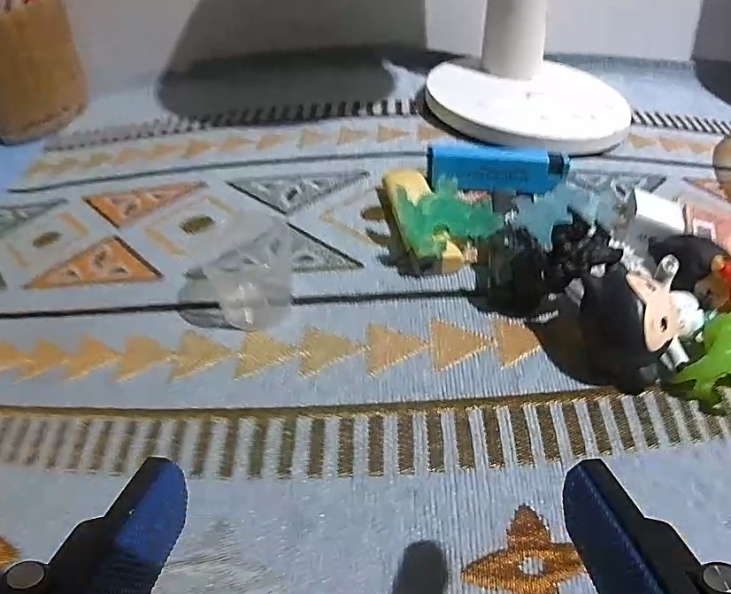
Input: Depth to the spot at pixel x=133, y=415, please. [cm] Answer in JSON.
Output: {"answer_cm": 19.5}
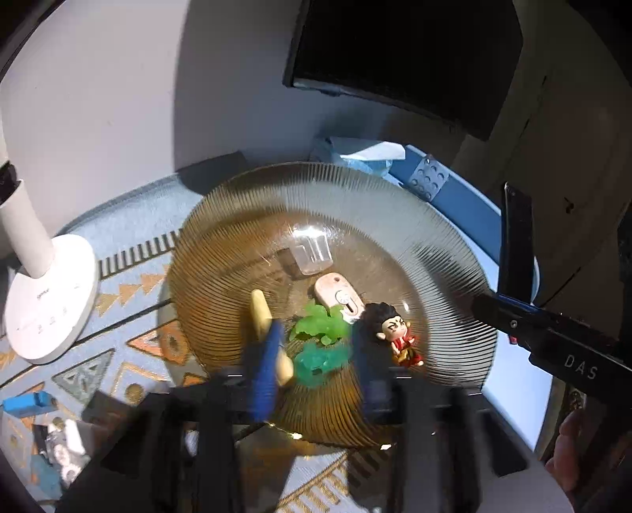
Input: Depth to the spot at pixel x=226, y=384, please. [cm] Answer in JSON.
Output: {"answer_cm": 7.1}
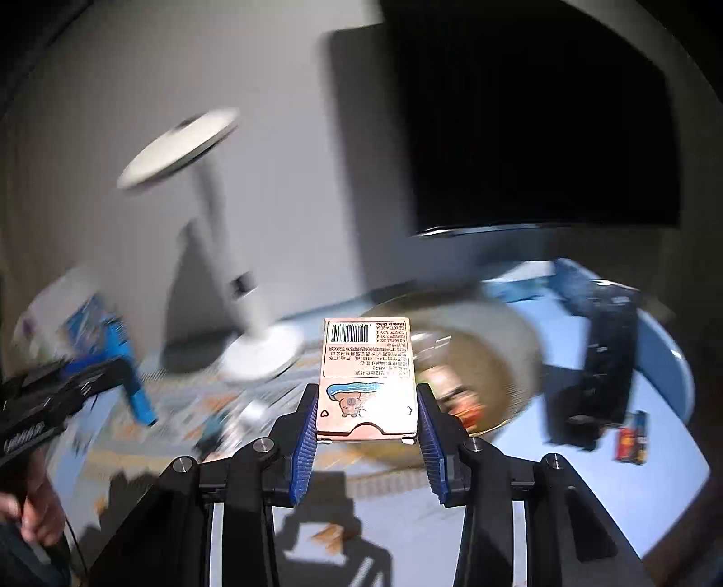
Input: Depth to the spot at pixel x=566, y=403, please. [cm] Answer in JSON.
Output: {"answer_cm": 27.9}
